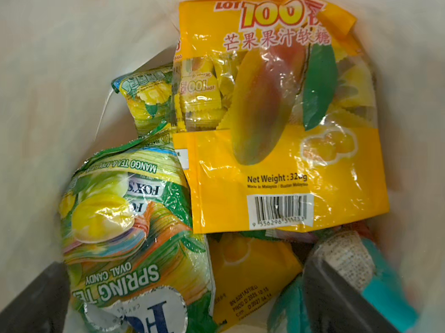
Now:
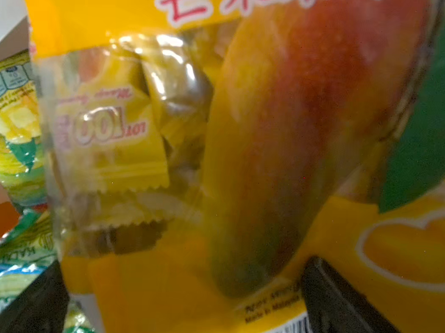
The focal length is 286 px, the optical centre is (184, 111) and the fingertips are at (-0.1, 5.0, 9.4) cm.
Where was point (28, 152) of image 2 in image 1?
[153, 109]
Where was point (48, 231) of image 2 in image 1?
[166, 134]
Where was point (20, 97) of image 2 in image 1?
[153, 85]
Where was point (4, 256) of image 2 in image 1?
[146, 144]
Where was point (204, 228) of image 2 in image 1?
[232, 128]
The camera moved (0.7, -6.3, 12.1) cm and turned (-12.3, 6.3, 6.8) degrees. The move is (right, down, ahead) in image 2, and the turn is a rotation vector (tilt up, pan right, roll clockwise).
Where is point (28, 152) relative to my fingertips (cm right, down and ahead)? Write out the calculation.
Same point in image 1: (153, 109)
Lens distortion: small
Corrected for the turn = (153, 109) rotated by (12.3, -6.3, -6.8) degrees = (116, 52)
Shift in y = 52 − 152 = -100 px
Pixels from centre = 52 − 111 = -59 px
Depth = (focal length × move down − pixels from centre × move ahead) ÷ shift = (286 × (-6.3) − (-59) × 12.1) ÷ (-100) = (-1801.8 − (-713.9)) ÷ (-100) = -1087.9 ÷ (-100) = 10.9 cm
Right of the camera = (x − centre x) × depth ÷ focal length = (28 − 184) × 10.9 ÷ 286 = -5.9 cm
Down from the camera = (y − centre y) × depth ÷ focal length = (152 − 111) × 10.9 ÷ 286 = 1.6 cm
Offset = (right, down, depth) − fingertips = (-5.9, 1.6, 10.9) − (-0.1, 5.0, 9.4) = (-5.8, -3.4, 1.5) cm
Would closing now pinch that exact spot? no
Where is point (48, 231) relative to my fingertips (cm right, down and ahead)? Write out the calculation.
Same point in image 1: (166, 134)
Lens distortion: small
Corrected for the turn = (166, 134) rotated by (12.3, -6.3, -6.8) degrees = (133, 76)
Shift in y = 76 − 231 = -155 px
Pixels from centre = 76 − 111 = -35 px
Depth = (focal length × move down − pixels from centre × move ahead) ÷ shift = (286 × (-6.3) − (-35) × 12.1) ÷ (-155) = (-1801.8 − (-423.5)) ÷ (-155) = -1378.3 ÷ (-155) = 8.9 cm
Right of the camera ≈ -4.2 cm
Down from the camera ≈ 3.5 cm
Offset = (right, down, depth) − fingertips = (-4.2, 3.5, 8.9) − (-0.1, 5.0, 9.4) = (-4.1, -1.5, -0.5) cm
Would closing now pinch that exact spot? maybe
